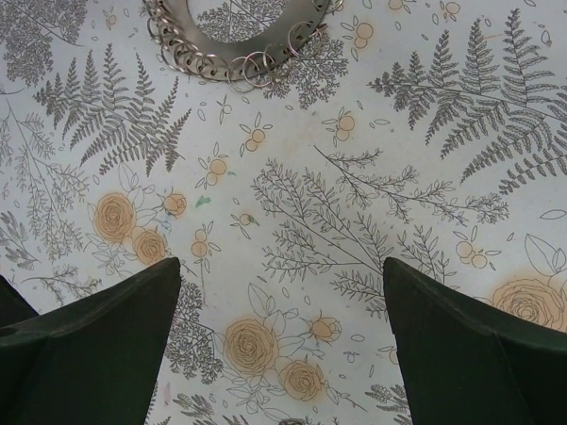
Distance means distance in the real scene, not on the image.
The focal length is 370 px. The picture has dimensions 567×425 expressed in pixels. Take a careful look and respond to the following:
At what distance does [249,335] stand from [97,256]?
142mm

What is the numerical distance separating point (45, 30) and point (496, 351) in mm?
396

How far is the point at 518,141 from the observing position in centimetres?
20.9

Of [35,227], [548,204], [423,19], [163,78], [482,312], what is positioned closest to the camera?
[482,312]

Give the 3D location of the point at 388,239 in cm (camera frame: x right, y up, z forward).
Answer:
(6.5, -1.7, 22.9)

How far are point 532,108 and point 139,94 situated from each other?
26.7 cm

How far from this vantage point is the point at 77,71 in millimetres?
308

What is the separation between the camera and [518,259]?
0.682 feet

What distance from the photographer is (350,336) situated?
0.23 metres

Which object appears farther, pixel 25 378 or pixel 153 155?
pixel 153 155

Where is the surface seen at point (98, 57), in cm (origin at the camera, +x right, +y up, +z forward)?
(-15.1, 12.7, 30.2)

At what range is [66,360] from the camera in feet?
0.24

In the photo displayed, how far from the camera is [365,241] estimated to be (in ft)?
0.77

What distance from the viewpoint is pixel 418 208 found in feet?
0.74

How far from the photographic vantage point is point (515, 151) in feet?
0.69

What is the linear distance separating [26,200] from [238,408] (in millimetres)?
252

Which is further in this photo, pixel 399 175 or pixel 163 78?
pixel 163 78

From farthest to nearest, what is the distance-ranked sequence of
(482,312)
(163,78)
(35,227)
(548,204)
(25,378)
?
(35,227)
(163,78)
(548,204)
(482,312)
(25,378)

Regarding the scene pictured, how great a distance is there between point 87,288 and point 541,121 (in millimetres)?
338

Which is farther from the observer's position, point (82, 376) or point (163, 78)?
point (163, 78)

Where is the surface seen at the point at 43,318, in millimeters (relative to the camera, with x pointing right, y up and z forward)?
(-56, -25, 85)

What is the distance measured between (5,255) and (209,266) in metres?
0.21

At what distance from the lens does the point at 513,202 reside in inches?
8.24
